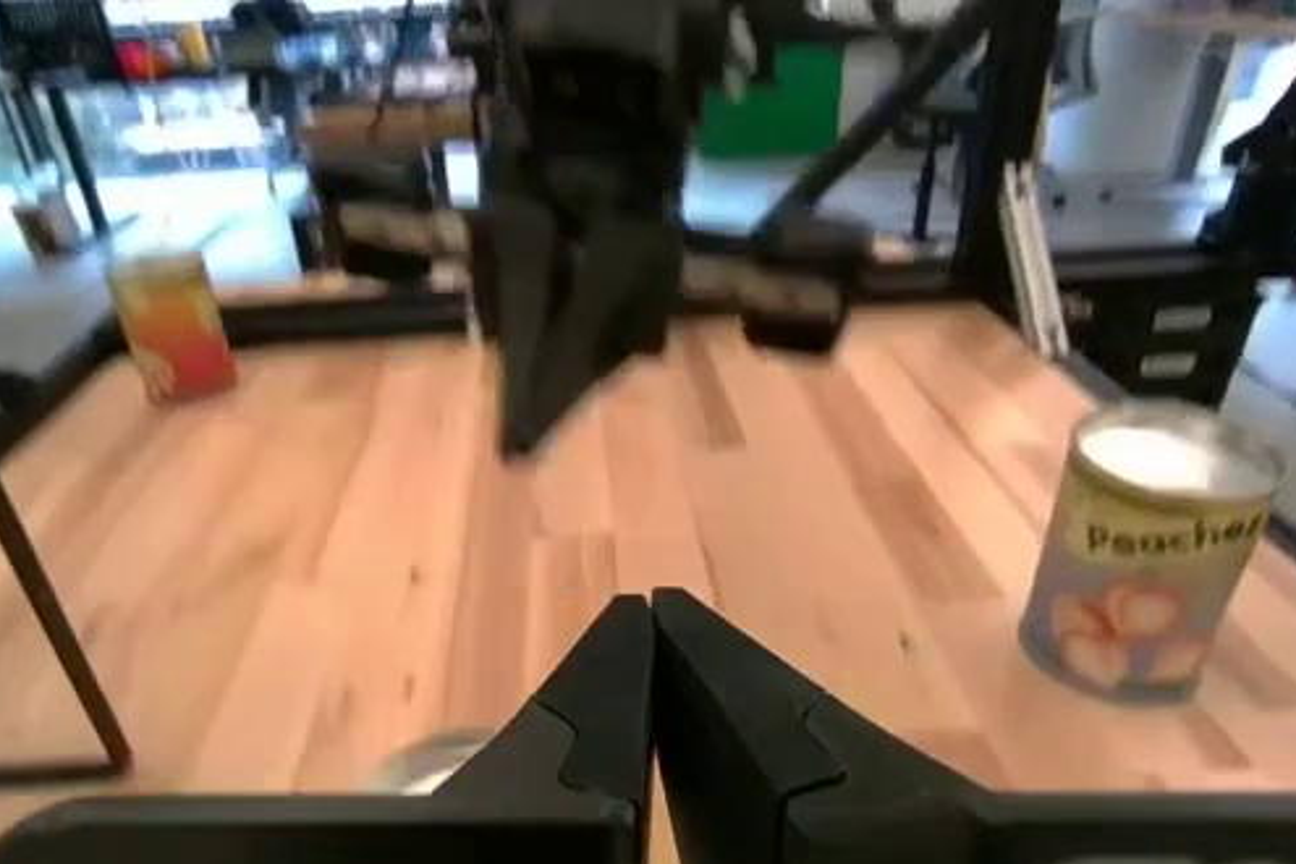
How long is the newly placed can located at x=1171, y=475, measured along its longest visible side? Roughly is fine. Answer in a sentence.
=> Based on the photo, the length of the newly placed can located at x=1171, y=475 is estimated at 117 mm.
